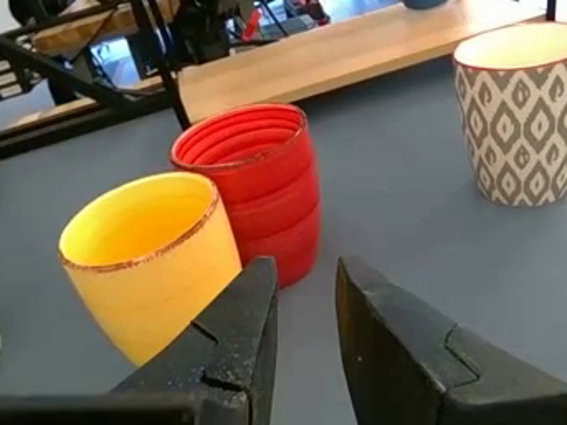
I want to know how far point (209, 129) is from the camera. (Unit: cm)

35.0cm

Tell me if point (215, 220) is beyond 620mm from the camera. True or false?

false

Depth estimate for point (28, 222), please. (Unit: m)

0.545m

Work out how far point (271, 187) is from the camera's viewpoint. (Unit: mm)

313mm

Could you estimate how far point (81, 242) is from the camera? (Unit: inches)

11.0in

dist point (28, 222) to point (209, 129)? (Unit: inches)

11.7in

